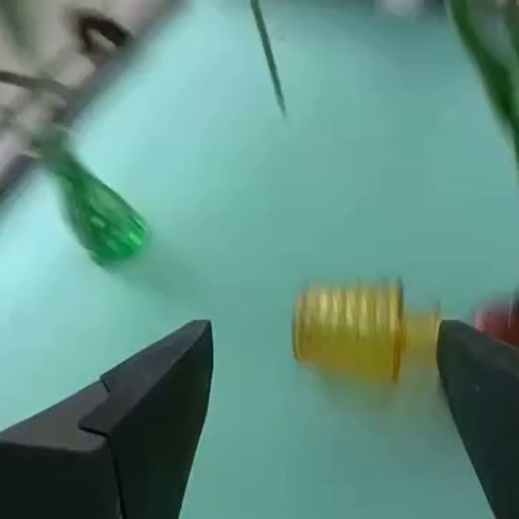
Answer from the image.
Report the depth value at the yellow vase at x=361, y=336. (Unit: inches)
Estimated at 11.4 in.
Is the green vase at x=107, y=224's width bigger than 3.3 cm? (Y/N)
Y.
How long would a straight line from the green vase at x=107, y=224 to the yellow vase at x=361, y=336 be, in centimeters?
I'd say 25.6 cm.
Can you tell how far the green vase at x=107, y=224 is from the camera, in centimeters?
Roughly 41.7 cm from the viewpoint.
